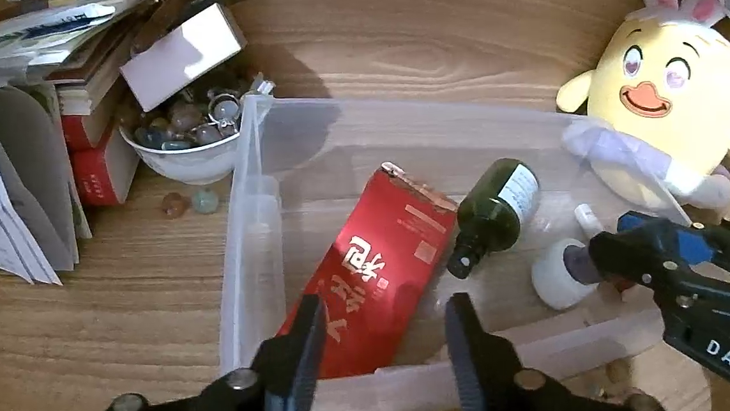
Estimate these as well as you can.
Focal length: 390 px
Input: Would the dark green spray bottle seen at 492,209 go between two walls 2cm apart? (yes/no)
Output: no
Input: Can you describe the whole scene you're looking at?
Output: A clear plastic bin sits on a wood-grain surface, holding a red packet with pale writing, a dark green bottle and a small white container. Around it are a stack of books and papers, a white bowl of beads and a yellow plush toy. Dark gripper fingers show at the bottom edge, and a black and blue mechanical part reaches in from the right.
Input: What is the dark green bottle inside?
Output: A clear plastic bin
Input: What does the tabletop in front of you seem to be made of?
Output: It seems to be made of wood, or something with a wood-grain finish.
